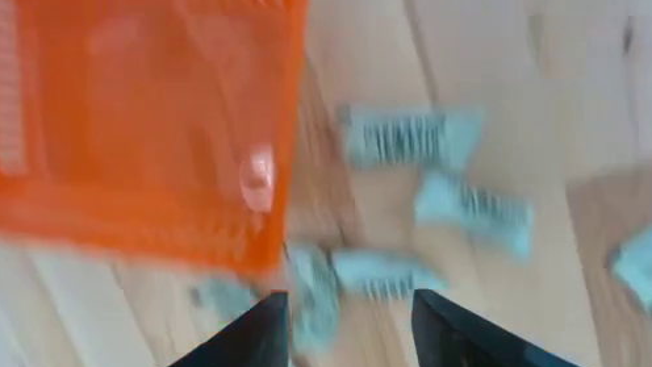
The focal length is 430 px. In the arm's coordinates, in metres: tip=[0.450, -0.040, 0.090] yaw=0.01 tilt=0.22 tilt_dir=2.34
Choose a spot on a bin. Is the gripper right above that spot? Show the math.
Bin: pixel (90, 113)
Spot straight below the gripper: (368, 239)
Gap right in the image ≈ -0.132 m
Gap up in the image ≈ 0.059 m
Image right, in the arm's axes = (cos(yaw), sin(yaw)) = (cos(0.01), sin(0.01)) = (1.000, 0.010)
Image up, in the arm's axes = (-sin(yaw), cos(yaw)) = (-0.010, 1.000)
Move = gap right · image right + gap up · image up = -0.132 · (1.000, 0.010) + 0.059 · (-0.010, 1.000) = (-0.133, 0.058) m
Target = tip + move = (0.450, -0.040) + (-0.133, 0.058) = (0.317, 0.018) m
Distance to move = √((-0.133)² + 0.058²) = 0.145 m
Lined up (within 0.02 m)? 0.145 ≥ 0.02, so no
